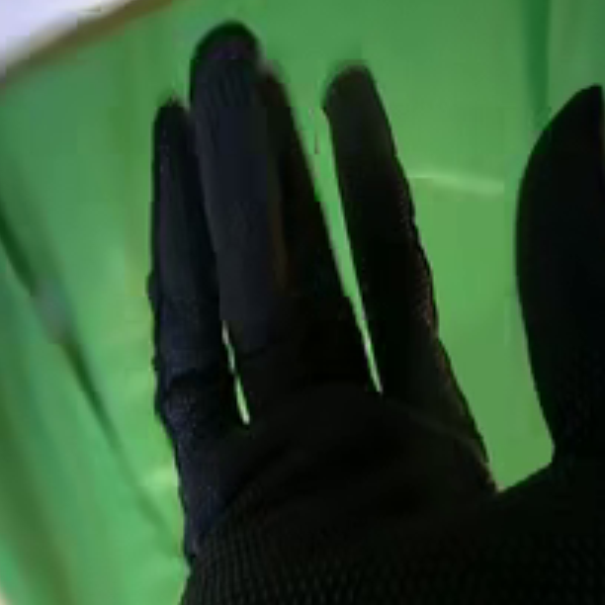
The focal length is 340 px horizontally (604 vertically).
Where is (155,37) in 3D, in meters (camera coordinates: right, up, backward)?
(-0.306, 0.312, -0.705)

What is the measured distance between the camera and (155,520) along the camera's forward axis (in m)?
0.851

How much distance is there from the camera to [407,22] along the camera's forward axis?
0.676m

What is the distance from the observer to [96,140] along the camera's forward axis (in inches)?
27.90

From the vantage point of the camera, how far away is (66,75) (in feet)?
2.251

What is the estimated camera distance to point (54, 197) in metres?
0.717

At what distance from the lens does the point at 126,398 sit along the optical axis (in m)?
0.782

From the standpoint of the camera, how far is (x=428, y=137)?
709mm

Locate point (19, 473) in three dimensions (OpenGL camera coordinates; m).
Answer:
(-0.668, -0.226, -0.820)

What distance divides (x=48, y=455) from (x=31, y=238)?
289 millimetres

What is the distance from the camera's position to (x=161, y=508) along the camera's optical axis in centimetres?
84.9

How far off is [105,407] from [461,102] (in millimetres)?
875

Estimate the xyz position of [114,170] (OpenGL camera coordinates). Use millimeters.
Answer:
(-397, 157, -719)

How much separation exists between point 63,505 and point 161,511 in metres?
0.223

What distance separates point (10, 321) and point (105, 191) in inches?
11.09

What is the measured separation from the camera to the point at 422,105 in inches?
27.54

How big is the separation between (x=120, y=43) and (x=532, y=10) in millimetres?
863

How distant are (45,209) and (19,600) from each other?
1.828 feet
